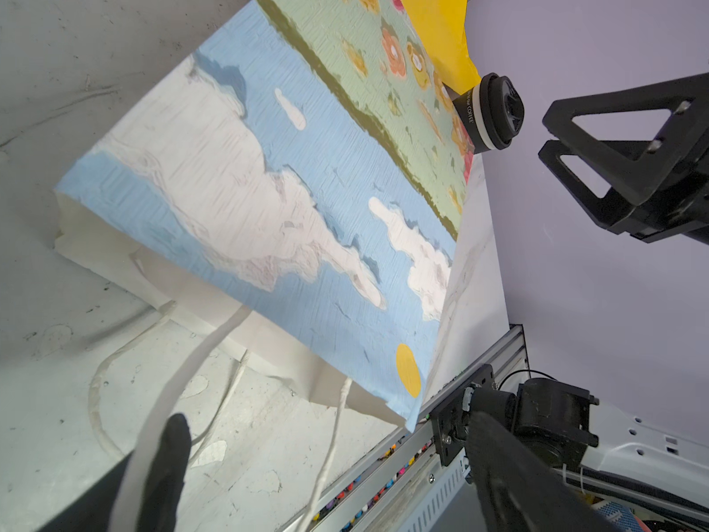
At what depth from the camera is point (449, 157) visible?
0.274m

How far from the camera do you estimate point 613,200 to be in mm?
256

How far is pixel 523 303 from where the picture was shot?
709 mm

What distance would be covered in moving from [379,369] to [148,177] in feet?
0.421

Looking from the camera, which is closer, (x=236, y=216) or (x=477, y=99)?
(x=236, y=216)

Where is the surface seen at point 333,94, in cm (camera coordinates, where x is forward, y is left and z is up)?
(16.7, 1.3, 9.0)

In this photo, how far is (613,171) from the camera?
19.0 cm

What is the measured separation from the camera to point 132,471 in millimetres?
68

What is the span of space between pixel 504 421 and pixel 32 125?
1.683 feet

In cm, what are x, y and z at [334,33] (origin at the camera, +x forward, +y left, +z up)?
(17.5, 1.2, 12.8)

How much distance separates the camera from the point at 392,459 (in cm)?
34.8

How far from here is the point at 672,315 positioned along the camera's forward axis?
0.559m

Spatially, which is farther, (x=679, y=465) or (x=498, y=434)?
(x=679, y=465)

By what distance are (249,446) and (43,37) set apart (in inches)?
11.13

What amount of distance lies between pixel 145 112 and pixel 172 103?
0.42 inches

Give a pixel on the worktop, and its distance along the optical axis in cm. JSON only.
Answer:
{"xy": [8, 138], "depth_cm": 14.7}

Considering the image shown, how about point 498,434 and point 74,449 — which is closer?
point 498,434

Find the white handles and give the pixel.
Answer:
(192, 365)

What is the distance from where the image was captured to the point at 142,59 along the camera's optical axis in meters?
0.198
